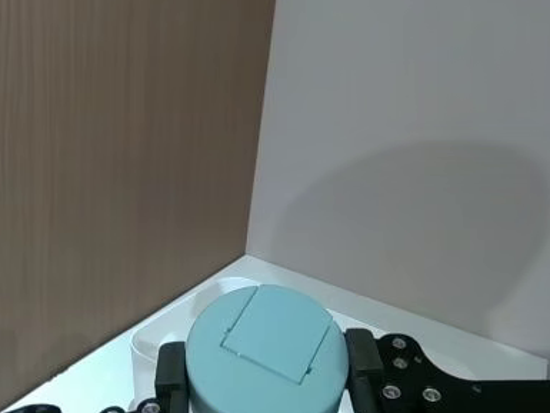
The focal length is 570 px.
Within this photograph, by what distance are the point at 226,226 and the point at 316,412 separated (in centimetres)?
74.4

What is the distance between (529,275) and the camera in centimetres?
77.7

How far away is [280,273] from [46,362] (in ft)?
1.37

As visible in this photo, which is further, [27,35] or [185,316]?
[185,316]

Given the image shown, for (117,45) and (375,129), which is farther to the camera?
(375,129)

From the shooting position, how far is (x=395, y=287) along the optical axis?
873 mm

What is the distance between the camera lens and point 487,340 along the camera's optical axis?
83.0 centimetres

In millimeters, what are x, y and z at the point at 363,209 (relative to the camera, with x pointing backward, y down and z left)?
(-857, 3, -132)

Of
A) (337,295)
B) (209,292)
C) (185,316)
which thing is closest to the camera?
(185,316)

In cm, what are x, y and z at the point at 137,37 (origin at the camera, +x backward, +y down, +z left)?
(-59.6, -18.4, 14.9)

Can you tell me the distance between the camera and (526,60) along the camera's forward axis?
2.298 ft

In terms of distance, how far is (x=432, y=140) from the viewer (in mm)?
782

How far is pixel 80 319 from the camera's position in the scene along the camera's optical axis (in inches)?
25.71

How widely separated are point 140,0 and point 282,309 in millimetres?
496

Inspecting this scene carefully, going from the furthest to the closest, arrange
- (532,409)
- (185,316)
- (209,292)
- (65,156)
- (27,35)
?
(209,292)
(185,316)
(65,156)
(27,35)
(532,409)

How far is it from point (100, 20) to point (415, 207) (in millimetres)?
502

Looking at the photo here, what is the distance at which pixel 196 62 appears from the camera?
27.70 inches

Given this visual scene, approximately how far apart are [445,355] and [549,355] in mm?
145

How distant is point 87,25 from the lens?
0.53 m

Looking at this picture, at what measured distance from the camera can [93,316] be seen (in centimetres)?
67.1

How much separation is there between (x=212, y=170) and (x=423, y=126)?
30.2 centimetres

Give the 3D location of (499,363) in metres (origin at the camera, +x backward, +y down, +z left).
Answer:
(-0.787, 0.211, -0.301)
